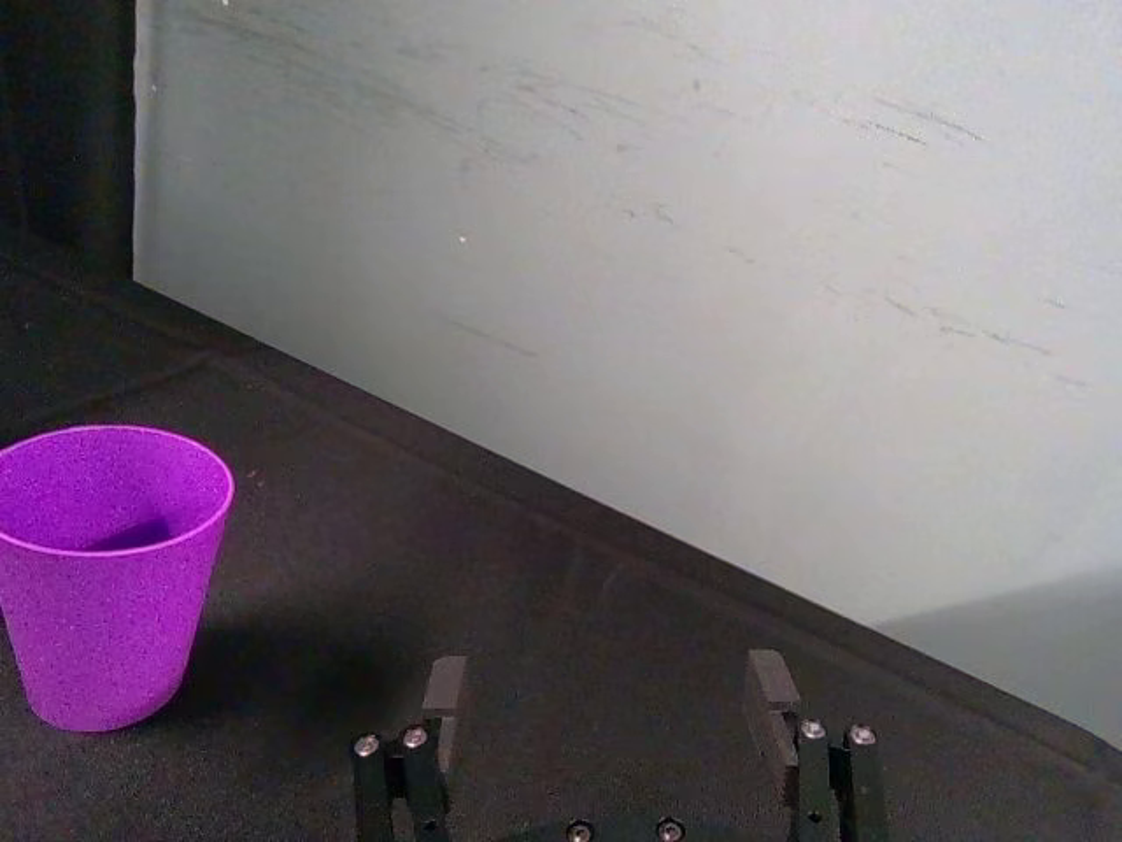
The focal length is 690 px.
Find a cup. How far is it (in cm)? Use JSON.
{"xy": [107, 581], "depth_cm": 19.4}
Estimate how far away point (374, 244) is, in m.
0.76
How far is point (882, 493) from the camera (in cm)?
68.1
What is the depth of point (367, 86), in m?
0.70
